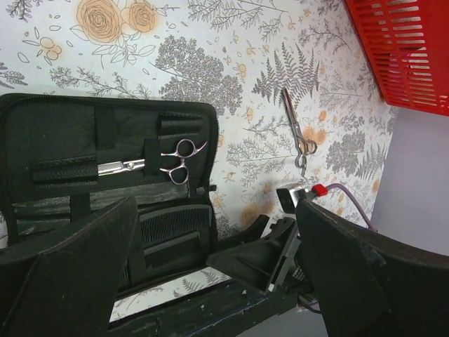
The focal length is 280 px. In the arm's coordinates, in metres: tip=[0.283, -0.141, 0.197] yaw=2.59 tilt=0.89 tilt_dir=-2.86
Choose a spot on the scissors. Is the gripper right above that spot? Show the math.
Scissors: pixel (114, 168)
Where the gripper would land: (110, 154)
Error right in the image ≈ 0.003 m
Error up in the image ≈ -0.014 m
Image right, in the arm's axes = (cos(yaw), sin(yaw)) = (cos(2.59), sin(2.59)) = (-0.852, 0.524)
Image up, in the arm's axes = (-sin(yaw), cos(yaw)) = (-0.524, -0.852)
Move = error right × image right + error up × image up = 0.003 × (-0.852, 0.524) + (-0.014) × (-0.524, -0.852) = (0.005, 0.013) m
Goal = tip + move = (0.283, -0.141) + (0.005, 0.013) = (0.288, -0.128) m
Length of the move = √(0.005² + 0.013²) = 0.014 m
Lined up (within 0.02 m)? 0.014 < 0.02, so yes
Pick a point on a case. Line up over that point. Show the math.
Case: pixel (57, 138)
Where the gripper would land: (110, 154)
Error right in the image ≈ -0.044 m
Error up in the image ≈ 0.021 m
Image right, in the arm's axes = (cos(yaw), sin(yaw)) = (cos(2.59), sin(2.59)) = (-0.852, 0.524)
Image up, in the arm's axes = (-sin(yaw), cos(yaw)) = (-0.524, -0.852)
Move = error right × image right + error up × image up = -0.044 × (-0.852, 0.524) + 0.021 × (-0.524, -0.852) = (0.026, -0.041) m
Goal = tip + move = (0.283, -0.141) + (0.026, -0.041) = (0.309, -0.182) m
Length of the move = √(0.026² + (-0.041)²) = 0.049 m
Lined up already (within 0.02 m)? 0.049 ≥ 0.02, so no
